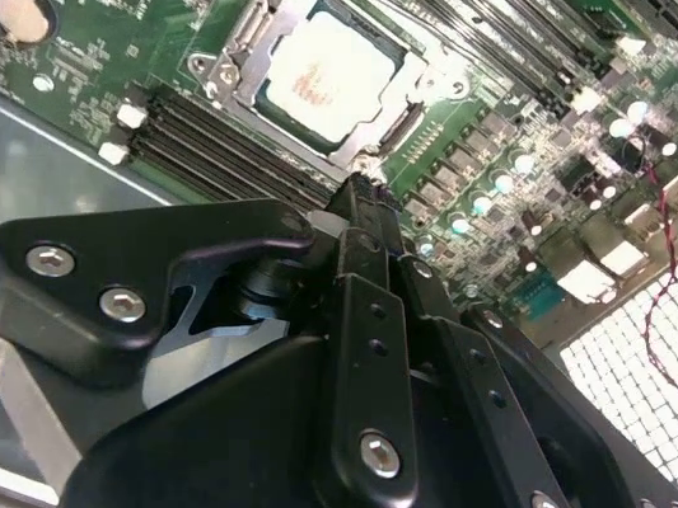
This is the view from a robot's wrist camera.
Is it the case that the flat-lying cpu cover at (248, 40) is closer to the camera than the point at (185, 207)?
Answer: No.
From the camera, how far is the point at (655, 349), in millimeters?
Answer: Approx. 210 mm.
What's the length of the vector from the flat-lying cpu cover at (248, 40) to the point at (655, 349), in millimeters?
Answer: Approx. 208 mm.
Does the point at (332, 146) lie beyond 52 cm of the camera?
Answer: No.
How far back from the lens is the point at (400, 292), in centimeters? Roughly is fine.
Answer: Approx. 12 cm.
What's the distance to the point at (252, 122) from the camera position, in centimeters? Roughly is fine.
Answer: Approx. 22 cm.
